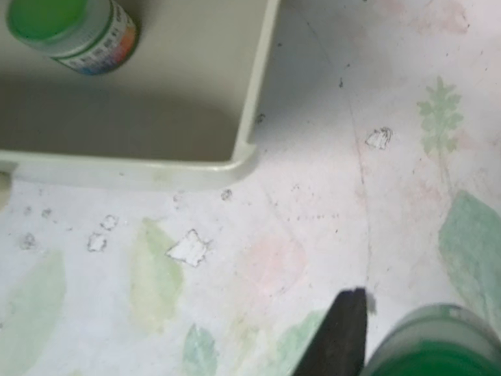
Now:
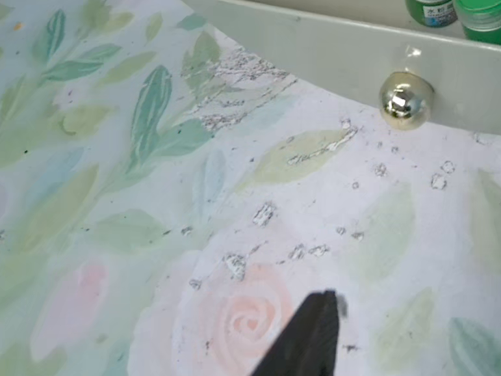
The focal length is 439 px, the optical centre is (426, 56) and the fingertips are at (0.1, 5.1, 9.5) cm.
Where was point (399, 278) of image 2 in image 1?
[43, 368]
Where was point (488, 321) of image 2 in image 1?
out of view
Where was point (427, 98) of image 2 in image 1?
out of view
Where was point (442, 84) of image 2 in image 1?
[16, 162]
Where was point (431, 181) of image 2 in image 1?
[89, 243]
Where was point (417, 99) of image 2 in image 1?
out of view
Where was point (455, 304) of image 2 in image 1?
out of view
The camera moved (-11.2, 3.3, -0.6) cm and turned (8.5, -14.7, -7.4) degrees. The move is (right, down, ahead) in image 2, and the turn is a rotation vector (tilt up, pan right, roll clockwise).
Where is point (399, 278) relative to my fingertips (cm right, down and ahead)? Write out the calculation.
In image 1: (43, 368)
Lens distortion: small
With the camera's turn undone = (43, 368) rotated by (-8.5, 14.7, 7.4) degrees = (146, 363)
Parallax in x = 146 - 399 = -253 px
Pixels from centre = 146 - 426 = -280 px
Depth = (focal length * move right - pixels from centre * move ahead) / parallax = (439 * (-11.2) - (-280) * (-0.6)) / (-253) = (-4916.8 - 168) / (-253) = -5084.8 / (-253) = 20.1 cm
Right of the camera ≈ -1.2 cm
Down from the camera ≈ 9.5 cm
Offset = (right, down, depth) - fingertips = (-1.2, 9.5, 20.1) - (0.1, 5.1, 9.5) = (-1.3, 4.4, 10.6) cm
Would the fingertips close on that exact spot? no
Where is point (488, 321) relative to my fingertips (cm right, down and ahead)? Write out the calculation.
In image 1: out of view, so can't triangulate
Estimated depth ≈ 18.7 cm
Right of the camera ≈ 2.6 cm
Down from the camera ≈ 10.5 cm
Offset = (right, down, depth) - fingertips = (2.6, 10.5, 18.7) - (0.1, 5.1, 9.5) = (2.5, 5.4, 9.2) cm
Would the fingertips close on that exact spot? no
